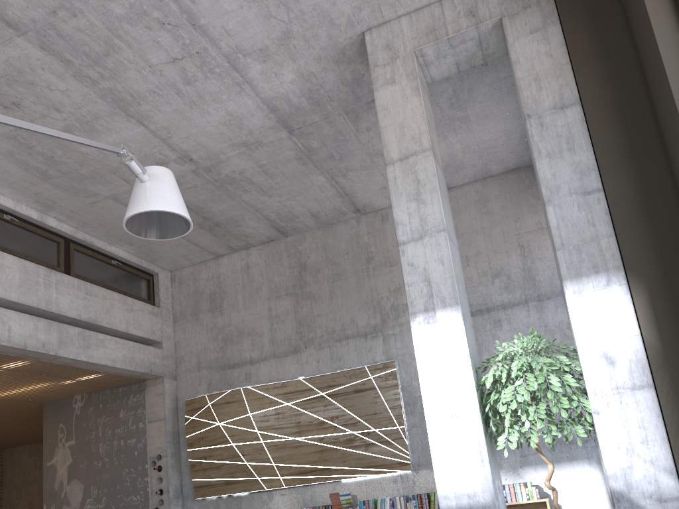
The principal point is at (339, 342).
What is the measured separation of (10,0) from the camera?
447cm

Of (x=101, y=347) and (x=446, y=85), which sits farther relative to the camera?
(x=101, y=347)

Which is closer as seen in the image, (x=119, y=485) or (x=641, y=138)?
(x=641, y=138)

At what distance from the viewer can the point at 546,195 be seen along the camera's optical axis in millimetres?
4323

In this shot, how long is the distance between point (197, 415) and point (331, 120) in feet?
15.7

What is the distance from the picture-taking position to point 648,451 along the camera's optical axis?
12.4 ft

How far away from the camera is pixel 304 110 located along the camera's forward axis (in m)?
6.18

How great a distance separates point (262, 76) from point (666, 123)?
3566 mm

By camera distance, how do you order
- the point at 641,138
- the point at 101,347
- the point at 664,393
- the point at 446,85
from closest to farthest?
the point at 664,393 → the point at 641,138 → the point at 446,85 → the point at 101,347

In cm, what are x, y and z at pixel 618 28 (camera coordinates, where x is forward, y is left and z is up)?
(434, -209, 235)

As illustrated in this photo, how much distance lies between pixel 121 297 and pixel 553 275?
20.0 feet

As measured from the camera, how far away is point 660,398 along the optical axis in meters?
3.80

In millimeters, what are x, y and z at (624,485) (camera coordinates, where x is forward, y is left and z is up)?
(3786, -1859, -934)

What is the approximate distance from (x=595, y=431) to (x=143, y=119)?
5.18 meters

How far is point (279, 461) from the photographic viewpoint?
8352mm

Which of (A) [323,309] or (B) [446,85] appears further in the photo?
(A) [323,309]

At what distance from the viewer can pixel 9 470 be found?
14855 mm

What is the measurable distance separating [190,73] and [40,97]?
57.5 inches

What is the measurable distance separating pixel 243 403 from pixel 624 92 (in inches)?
245

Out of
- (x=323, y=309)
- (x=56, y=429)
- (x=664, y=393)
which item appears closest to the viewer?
(x=664, y=393)

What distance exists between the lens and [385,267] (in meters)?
8.42

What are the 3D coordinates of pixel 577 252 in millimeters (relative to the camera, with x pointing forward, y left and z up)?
(4163, -1702, 639)

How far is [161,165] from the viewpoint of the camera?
22.4 feet
